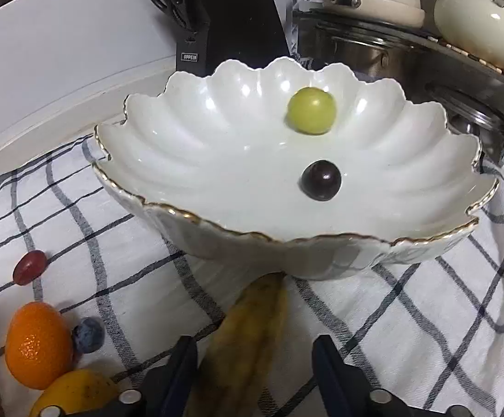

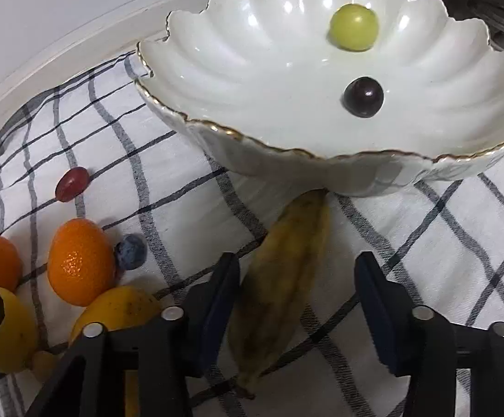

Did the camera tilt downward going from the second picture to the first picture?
no
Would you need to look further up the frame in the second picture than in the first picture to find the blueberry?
yes
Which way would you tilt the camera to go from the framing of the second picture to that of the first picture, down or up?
up
